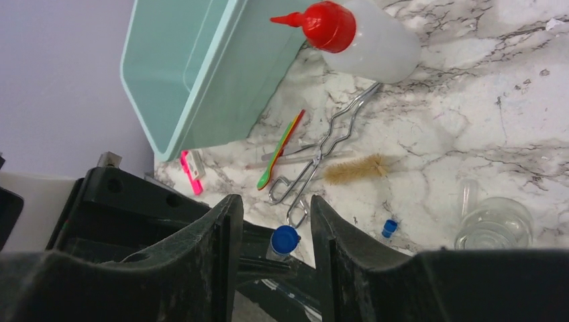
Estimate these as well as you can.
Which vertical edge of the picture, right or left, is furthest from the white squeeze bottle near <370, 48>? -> Left.
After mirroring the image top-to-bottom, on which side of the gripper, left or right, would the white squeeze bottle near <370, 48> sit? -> Right.
